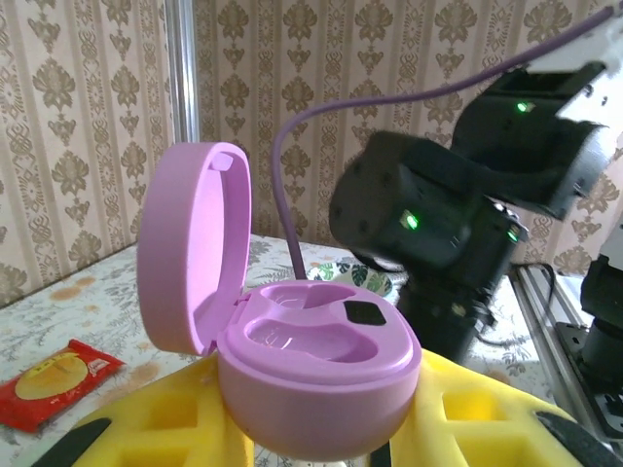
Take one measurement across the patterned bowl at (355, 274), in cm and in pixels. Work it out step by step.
True size ≈ 12.0 cm
Edge pixels: (313, 266), (393, 285)
Apparent size = sqrt((393 - 313)^2 + (285 - 266)^2) = 82 px
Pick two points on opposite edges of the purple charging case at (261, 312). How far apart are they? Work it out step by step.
True size ≈ 6.0 cm
Edge pixels: (147, 194), (386, 441)
Apparent size = sqrt((386 - 147)^2 + (441 - 194)^2) = 344 px
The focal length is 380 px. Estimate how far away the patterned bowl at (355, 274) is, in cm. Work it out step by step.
Distance = focal length * true size / apparent size = 380 * 12.0 / 82 = 55.6 cm
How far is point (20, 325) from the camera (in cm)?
48.7
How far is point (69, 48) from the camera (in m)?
0.578
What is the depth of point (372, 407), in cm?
6.2
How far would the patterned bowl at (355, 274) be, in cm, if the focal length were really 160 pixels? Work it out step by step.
Distance = focal length * true size / apparent size = 160 * 12.0 / 82 = 23.4 cm
